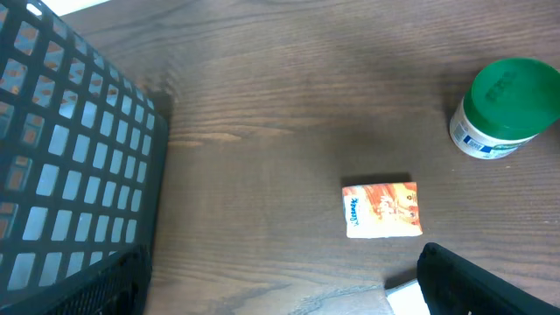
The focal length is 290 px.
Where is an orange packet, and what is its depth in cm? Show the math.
Position in the image: (380, 204)
Edge pixels: (345, 213), (418, 208)
Size in pixels = sqrt((418 - 345)^2 + (213 - 208)^2) = 73 px
True size: about 6.9 cm
Depth = focal length * true size / size in pixels = 290 * 6.9 / 73 = 27.4 cm
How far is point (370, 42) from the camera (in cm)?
37.4
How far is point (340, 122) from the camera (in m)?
0.353
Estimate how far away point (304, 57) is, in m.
0.397
